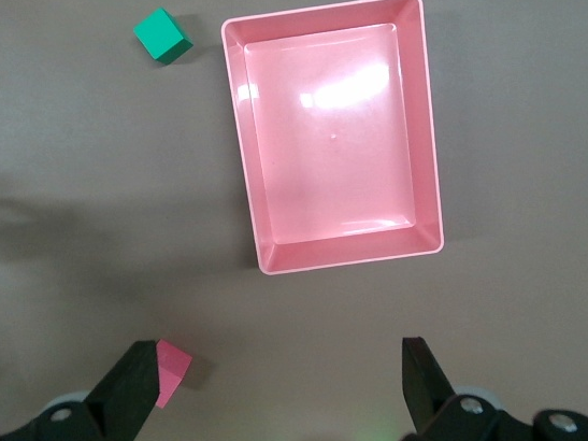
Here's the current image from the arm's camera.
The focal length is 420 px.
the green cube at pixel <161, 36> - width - 0.052 m
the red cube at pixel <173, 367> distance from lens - 0.638 m
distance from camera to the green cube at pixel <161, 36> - 0.540 m
